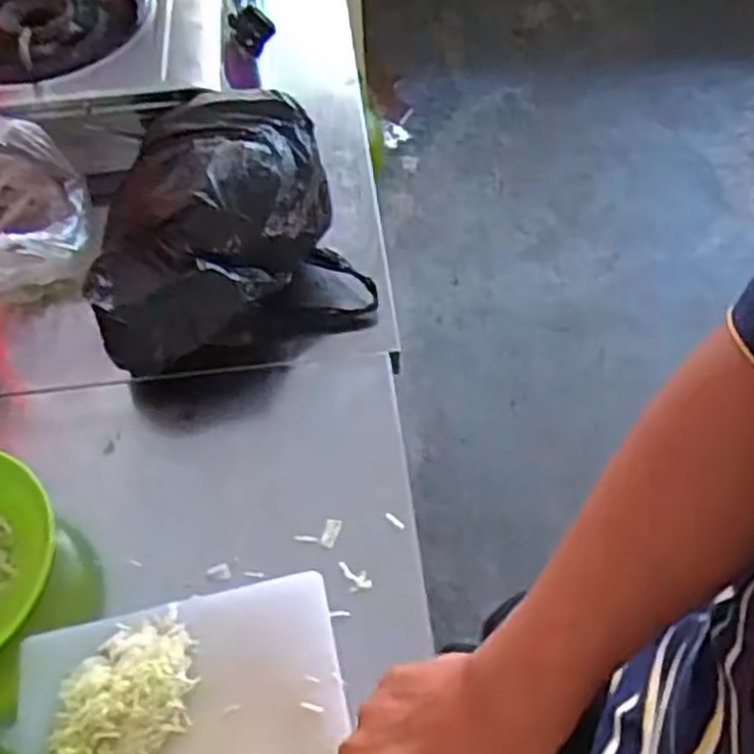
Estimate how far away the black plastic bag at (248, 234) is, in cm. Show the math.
Edges: (82, 289), (333, 216)
Real span ≈ 22.2 cm
Span in the image = √((333 − 82)² + (289 − 216)²) = 261 px
Focal length ≈ 800 px
Depth = focal length × real span ÷ span in the image = 800 × 22.2 ÷ 261 = 68.0 cm
